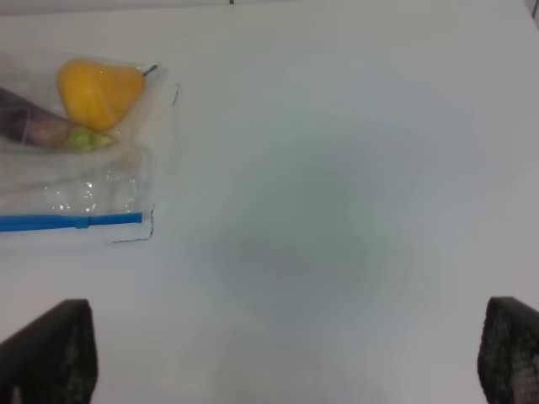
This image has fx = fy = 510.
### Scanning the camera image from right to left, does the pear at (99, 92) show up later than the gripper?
yes

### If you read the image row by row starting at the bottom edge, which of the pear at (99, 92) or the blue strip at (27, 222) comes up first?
the blue strip

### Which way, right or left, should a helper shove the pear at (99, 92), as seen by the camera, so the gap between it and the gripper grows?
left

